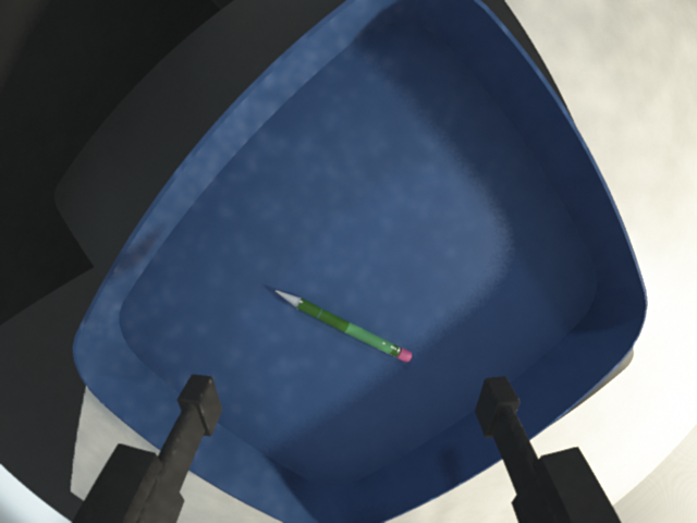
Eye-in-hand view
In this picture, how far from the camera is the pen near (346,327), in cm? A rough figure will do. Its depth is about 20 centimetres.
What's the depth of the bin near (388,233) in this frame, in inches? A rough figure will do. About 8 inches.
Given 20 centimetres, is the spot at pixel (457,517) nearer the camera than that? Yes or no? no
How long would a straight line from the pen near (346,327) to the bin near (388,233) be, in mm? About 63 millimetres apart.
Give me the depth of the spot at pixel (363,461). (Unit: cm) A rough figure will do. Looks like 26 centimetres.
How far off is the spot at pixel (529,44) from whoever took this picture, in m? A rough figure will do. I'd say 0.16 metres.
